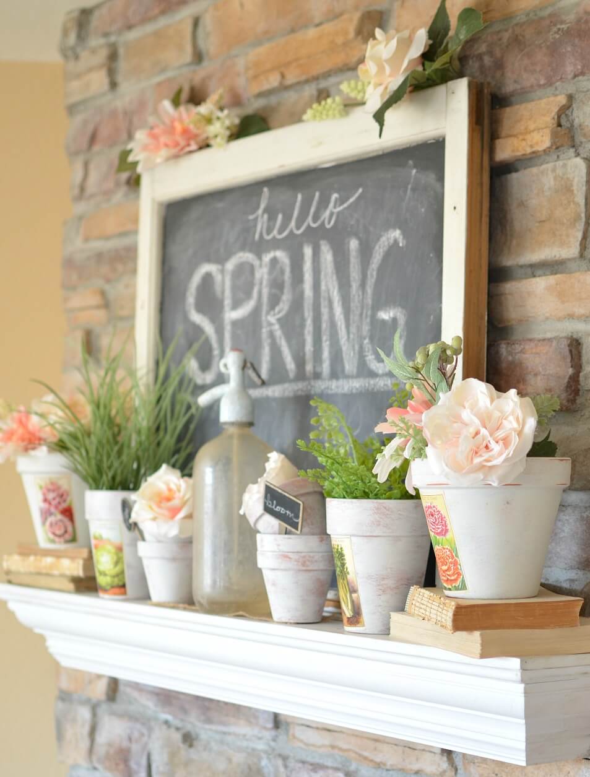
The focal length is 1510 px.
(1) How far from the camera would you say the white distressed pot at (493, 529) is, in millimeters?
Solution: 1455
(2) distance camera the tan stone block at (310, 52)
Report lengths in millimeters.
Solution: 1948
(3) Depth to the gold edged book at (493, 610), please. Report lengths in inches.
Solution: 57
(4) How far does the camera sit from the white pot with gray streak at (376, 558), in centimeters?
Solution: 158
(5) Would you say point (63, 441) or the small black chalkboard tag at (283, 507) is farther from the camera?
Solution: point (63, 441)
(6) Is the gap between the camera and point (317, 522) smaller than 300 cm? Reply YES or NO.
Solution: YES.
